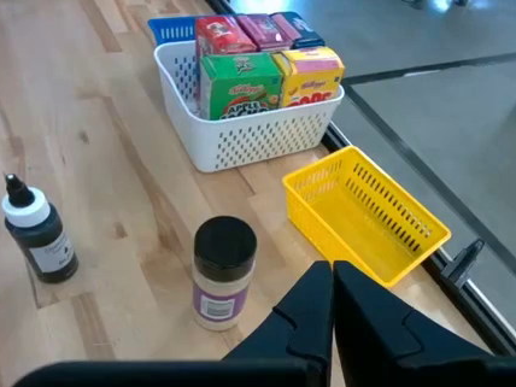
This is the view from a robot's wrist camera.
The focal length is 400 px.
Question: Give the true size of the yellow bin along its longest axis. Measure in millimetres.
Answer: 160 millimeters.

Question: which of the green box at [241, 78] and the yellow bin does the camera see from farther away
Answer: The yellow bin.

Question: What depth does the camera see the dropper bottle at (millimetres)?
Answer: 280 millimeters.

